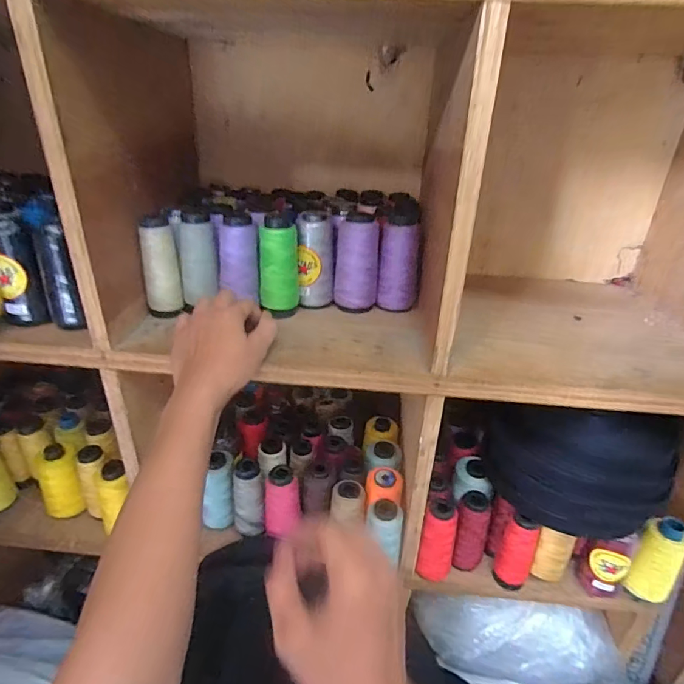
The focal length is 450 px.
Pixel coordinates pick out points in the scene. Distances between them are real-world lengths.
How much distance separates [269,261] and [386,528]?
344 millimetres

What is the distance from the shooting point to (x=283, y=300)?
521 mm

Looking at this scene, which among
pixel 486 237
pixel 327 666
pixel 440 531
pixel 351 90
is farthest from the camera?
pixel 486 237

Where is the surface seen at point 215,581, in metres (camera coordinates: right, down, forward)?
(-0.163, 0.309, 0.578)

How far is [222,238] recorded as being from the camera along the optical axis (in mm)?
490

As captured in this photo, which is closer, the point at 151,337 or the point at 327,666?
the point at 327,666

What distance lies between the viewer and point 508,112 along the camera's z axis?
598mm

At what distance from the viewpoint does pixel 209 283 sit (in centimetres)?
51.1

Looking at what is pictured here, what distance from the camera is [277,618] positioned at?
0.28 metres

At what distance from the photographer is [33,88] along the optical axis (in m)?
0.34

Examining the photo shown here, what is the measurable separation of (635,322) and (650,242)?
161mm

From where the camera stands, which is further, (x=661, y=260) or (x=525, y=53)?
(x=661, y=260)

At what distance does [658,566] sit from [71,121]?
0.77m

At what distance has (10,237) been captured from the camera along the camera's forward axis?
1.462ft

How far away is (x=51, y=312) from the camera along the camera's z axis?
48.0cm

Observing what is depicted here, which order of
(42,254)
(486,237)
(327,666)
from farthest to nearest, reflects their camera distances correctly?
(486,237) → (42,254) → (327,666)

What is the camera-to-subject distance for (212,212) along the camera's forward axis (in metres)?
0.51

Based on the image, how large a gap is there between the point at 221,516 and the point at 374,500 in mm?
222

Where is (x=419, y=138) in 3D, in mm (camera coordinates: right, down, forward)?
(108, -284, 622)

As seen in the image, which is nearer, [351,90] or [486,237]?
[351,90]

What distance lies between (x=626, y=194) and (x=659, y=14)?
0.21 metres

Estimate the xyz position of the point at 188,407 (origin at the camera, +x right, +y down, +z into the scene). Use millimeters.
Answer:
(-128, 55, 370)

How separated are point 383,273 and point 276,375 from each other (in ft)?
0.64
